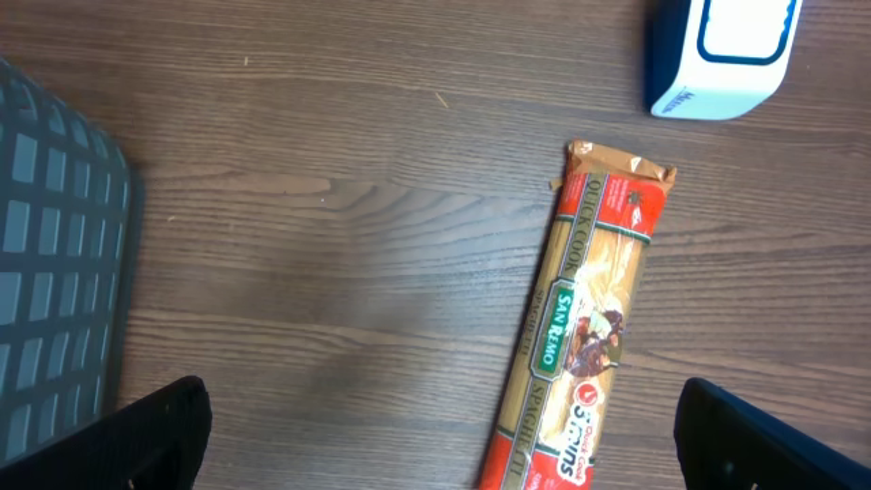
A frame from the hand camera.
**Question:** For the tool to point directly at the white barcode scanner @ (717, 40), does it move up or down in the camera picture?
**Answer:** Looks like up.

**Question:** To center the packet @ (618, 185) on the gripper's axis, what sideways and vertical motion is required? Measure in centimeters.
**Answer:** It's 14.7 cm to the right and 4.1 cm down in the gripper's frame.

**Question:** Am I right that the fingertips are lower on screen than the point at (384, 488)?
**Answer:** Nope.

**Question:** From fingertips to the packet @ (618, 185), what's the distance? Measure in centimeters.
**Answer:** Approximately 31.3 cm.

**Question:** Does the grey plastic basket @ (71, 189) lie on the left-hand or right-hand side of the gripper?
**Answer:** My answer: left.

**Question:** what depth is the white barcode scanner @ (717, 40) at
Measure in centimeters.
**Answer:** About 34.5 cm from the camera.

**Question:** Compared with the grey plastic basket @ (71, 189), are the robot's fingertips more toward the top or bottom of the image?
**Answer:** The robot's fingertips are closer to the bottom edge than the grey plastic basket @ (71, 189).

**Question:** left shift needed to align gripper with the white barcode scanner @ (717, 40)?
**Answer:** Nope

